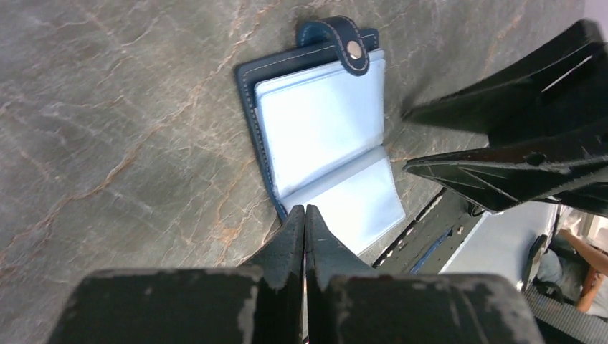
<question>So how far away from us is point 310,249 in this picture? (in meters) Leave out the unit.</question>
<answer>0.092</answer>
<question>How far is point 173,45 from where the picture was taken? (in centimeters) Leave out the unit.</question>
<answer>13.5</answer>
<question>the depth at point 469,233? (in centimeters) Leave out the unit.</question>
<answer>42.5</answer>
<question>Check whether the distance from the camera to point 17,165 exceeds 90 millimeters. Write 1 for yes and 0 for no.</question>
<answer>1</answer>
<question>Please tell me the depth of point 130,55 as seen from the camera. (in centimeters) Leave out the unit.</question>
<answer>12.6</answer>
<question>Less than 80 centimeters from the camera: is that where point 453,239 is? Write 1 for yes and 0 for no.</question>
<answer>1</answer>
